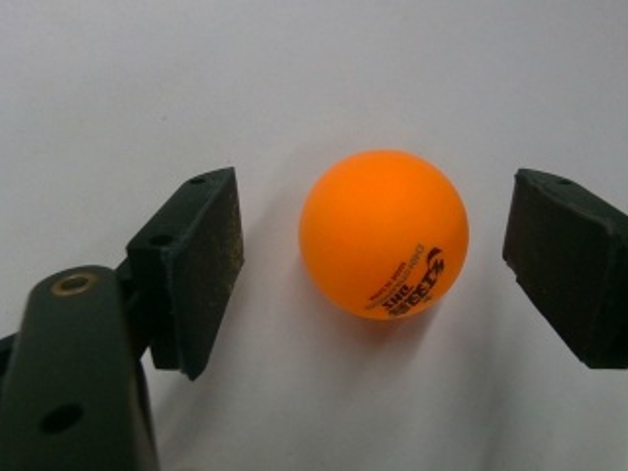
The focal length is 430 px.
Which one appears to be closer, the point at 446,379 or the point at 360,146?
the point at 446,379

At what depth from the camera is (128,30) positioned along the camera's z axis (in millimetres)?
143

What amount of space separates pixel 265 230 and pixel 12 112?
79mm

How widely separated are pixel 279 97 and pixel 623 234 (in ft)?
0.347

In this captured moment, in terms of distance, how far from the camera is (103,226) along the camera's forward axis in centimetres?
11.6

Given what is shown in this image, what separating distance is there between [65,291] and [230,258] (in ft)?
0.108

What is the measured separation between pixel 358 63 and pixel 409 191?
0.082m

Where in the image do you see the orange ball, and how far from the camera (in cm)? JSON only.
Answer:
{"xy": [383, 234], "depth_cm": 8.3}

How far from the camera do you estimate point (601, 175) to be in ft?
0.469

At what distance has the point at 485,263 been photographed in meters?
0.124

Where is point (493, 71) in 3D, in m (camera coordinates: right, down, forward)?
(0.068, -0.062, 0.156)

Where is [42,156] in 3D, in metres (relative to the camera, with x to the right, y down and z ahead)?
(-0.074, -0.022, 0.122)

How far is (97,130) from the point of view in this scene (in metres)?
0.127

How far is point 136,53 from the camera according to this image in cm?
13.9

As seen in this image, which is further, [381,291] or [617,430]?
[617,430]

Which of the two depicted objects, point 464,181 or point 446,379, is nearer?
point 446,379

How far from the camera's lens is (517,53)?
162 millimetres

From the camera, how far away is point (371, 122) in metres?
0.139
